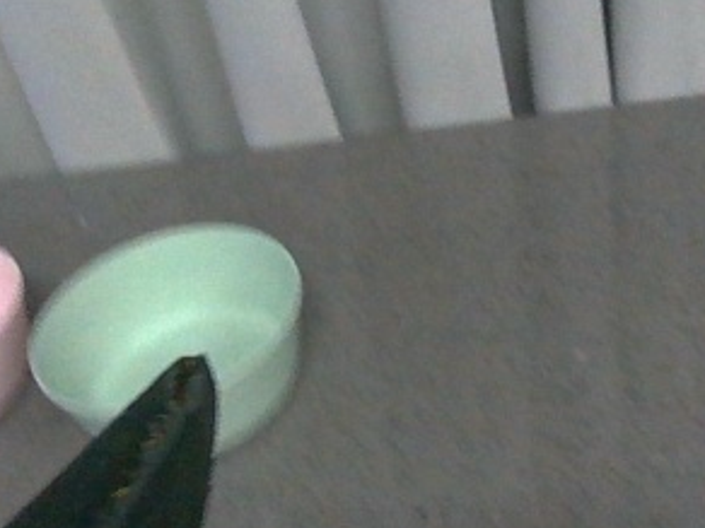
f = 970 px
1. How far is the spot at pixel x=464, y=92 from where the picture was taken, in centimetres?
58.2 centimetres
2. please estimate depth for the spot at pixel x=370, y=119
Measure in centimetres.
62.2 centimetres
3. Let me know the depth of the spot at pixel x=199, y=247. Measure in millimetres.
473 millimetres
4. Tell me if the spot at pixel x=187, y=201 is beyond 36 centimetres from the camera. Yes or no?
Yes
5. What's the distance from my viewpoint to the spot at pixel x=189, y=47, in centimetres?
60.1 centimetres
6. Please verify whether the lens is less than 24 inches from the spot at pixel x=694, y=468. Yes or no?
Yes
